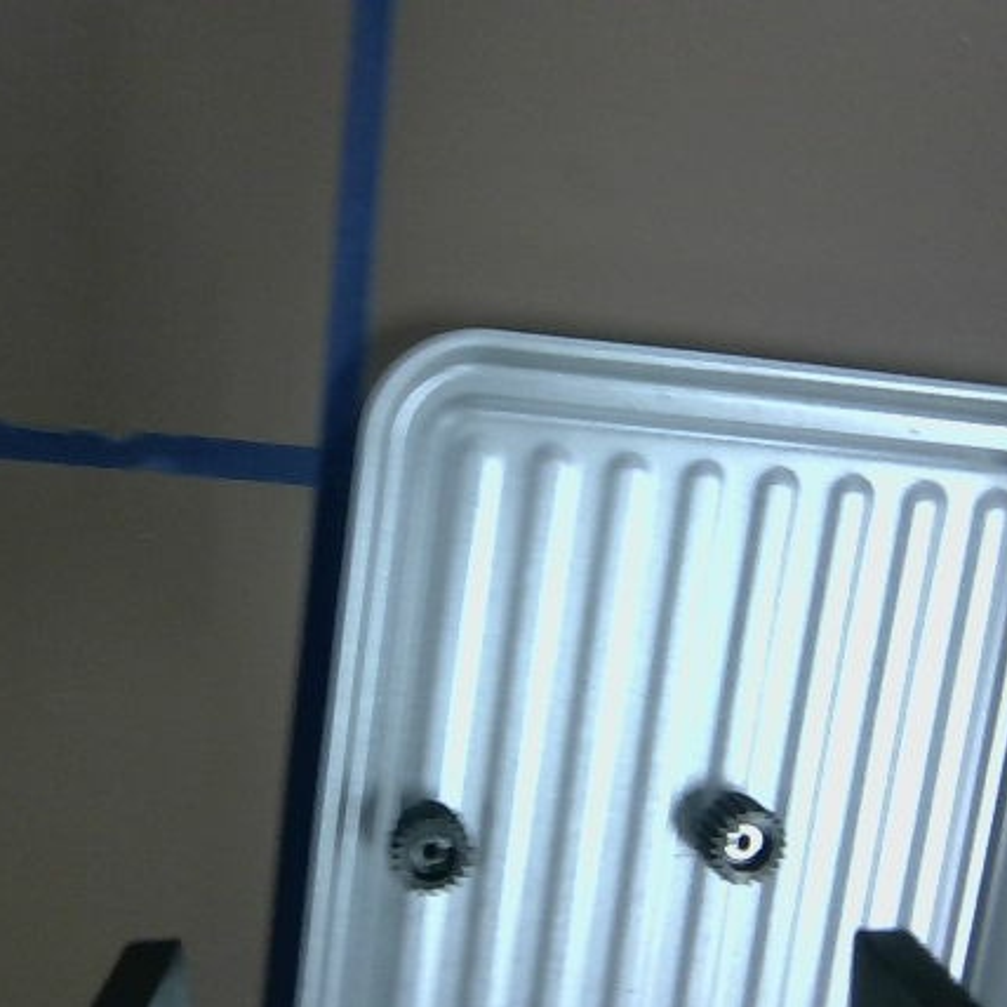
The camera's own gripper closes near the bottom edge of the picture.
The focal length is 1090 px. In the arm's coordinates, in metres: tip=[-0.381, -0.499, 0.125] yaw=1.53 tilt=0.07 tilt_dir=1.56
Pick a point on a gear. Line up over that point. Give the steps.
Gear: pixel (429, 845)
Going straight down, the gripper lands at: (444, 744)
Offset right in the image: about -0.005 m
Offset up in the image: about -0.026 m
Image right, in the arm's axes = (cos(yaw), sin(yaw)) = (cos(1.53), sin(1.53)) = (0.041, 0.999)
Image up, in the arm's axes = (-sin(yaw), cos(yaw)) = (-0.999, 0.041)
Move = offset right * image right + offset up * image up = -0.005 * (0.041, 0.999) + (-0.026) * (-0.999, 0.041) = (0.026, -0.006) m
Target = tip + move = (-0.381, -0.499) + (0.026, -0.006) = (-0.355, -0.505) m
Length of the move = sqrt(0.026^2 + (-0.006)^2) = 0.027 m
Lined up before the move (within 0.02 m)? 0.027 >= 0.02, so no
